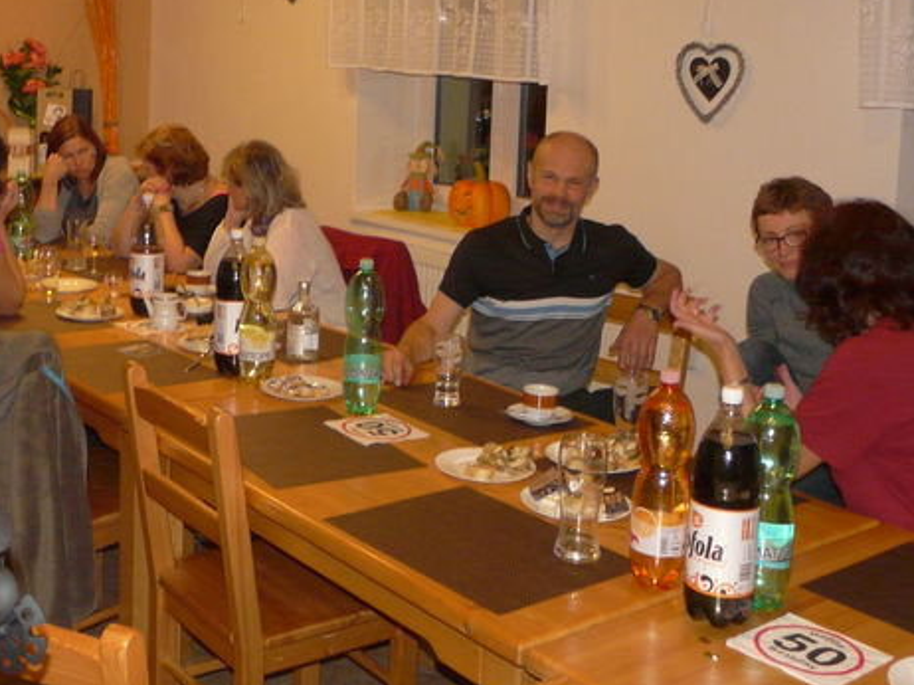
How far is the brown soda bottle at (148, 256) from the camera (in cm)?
365.9
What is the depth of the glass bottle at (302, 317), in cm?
326.7
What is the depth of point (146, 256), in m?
3.608
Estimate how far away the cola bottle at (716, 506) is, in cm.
184.4
